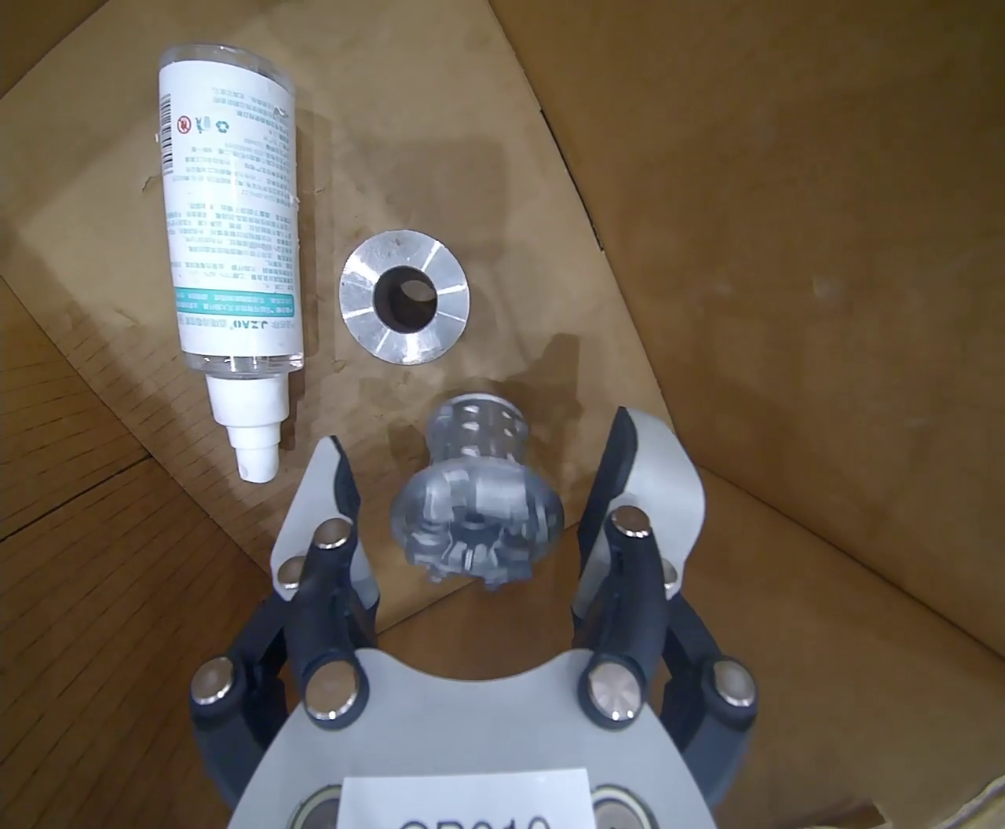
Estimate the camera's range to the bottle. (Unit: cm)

~10.1 cm.

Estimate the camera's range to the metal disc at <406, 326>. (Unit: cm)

~15.1 cm.

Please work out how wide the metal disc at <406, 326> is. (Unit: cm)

~4.9 cm.

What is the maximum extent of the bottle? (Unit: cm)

~13.7 cm.

